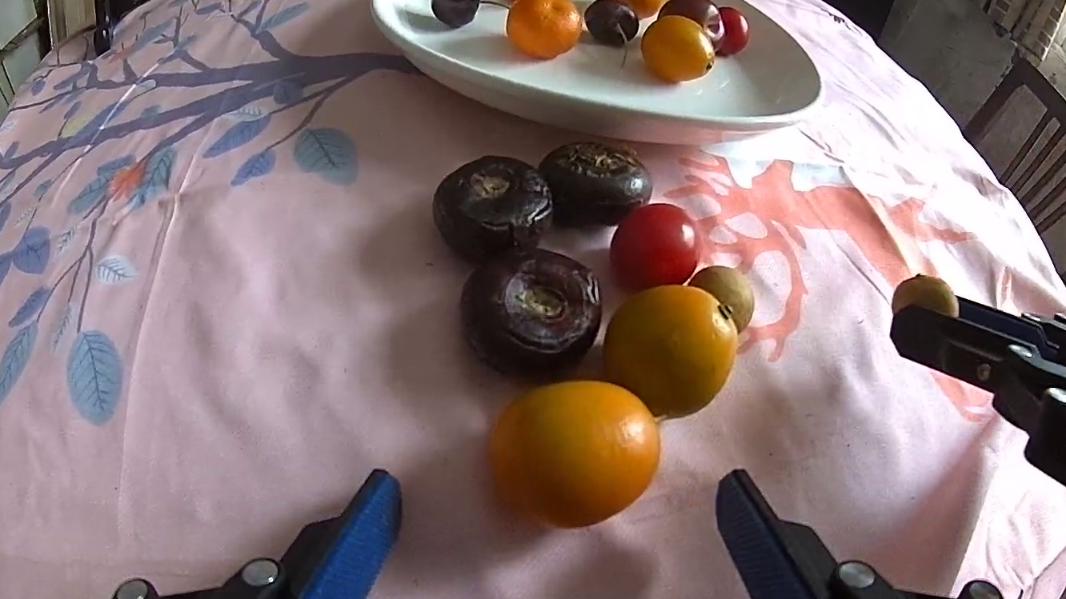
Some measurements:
Q1. Now find how far the large white ceramic plate located at (759, 90) is from the orange fruit located at (572, 448). Report lengths in cm. Say it as you would aloud.
A1. Twenty-five centimetres

Q2. width check, the orange fruit located at (572, 448) vs 2 centimetres: is it wider
True or false?
A2. True

Q3. Can you tell how far the orange fruit located at (572, 448) is from the camera in cm? Say it as you would aloud.
A3. Ten centimetres

